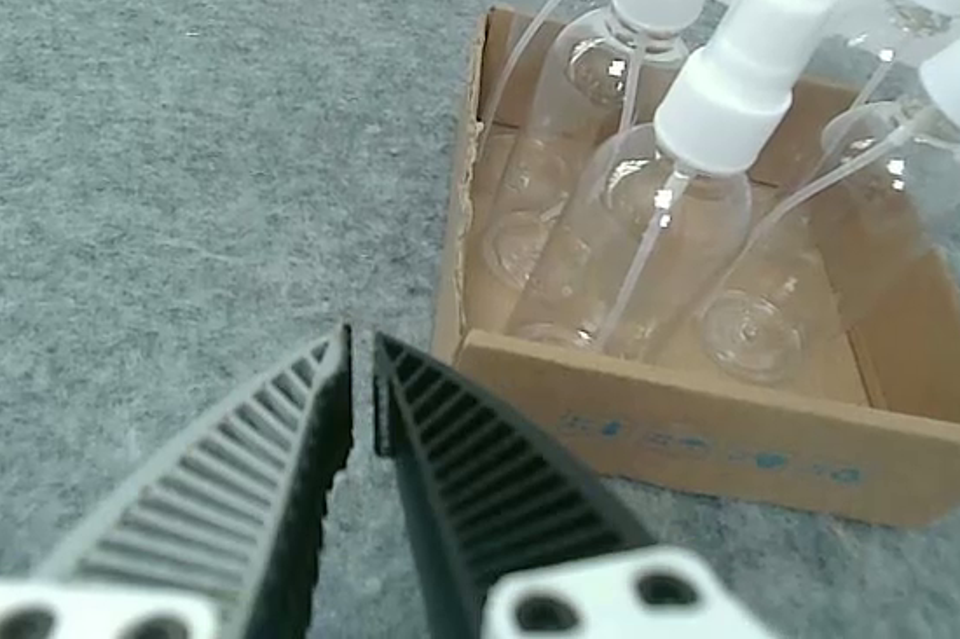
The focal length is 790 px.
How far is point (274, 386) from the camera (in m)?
0.111
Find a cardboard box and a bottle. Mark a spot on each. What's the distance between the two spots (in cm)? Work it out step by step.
Cardboard box: at (885, 433), depth ≈ 18.5 cm
Bottle: at (657, 219), depth ≈ 18.1 cm
Offset in the image plane ≈ 7.4 cm
Depth offset = 18.5 − 18.1 = 0.4 cm
Total distance = √(offset in the image plane² + depth offset²) = √(7.4² + 0.4²) = 7.4 cm
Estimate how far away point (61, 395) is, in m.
0.200
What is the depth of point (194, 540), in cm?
8.5
